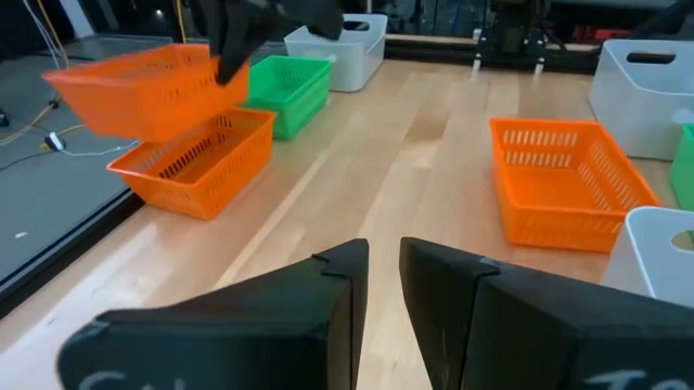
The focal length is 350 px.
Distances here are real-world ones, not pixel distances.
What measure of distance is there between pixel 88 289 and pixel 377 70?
0.599 metres

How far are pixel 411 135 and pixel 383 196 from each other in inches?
5.71

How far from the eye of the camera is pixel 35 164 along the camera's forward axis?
210.8cm

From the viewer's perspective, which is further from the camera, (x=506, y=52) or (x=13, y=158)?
(x=13, y=158)

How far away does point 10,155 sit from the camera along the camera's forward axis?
2186 mm

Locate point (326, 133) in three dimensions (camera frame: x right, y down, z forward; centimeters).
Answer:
(-3.4, -9.4, 51.6)

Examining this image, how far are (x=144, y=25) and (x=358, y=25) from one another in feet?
12.660

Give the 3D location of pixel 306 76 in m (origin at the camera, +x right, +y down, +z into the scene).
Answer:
(-0.072, -0.198, 0.571)

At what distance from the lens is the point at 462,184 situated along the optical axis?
41.8cm

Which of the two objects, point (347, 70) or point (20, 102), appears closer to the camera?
point (347, 70)

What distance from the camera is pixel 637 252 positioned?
209 mm

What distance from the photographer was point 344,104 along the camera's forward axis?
592 millimetres

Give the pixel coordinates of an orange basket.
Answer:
[142,83]

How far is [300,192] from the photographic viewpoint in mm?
413

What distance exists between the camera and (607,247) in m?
0.313

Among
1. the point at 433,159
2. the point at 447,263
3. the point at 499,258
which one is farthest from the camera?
the point at 433,159

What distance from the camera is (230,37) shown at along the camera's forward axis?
0.332m

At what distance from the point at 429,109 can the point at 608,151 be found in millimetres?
267
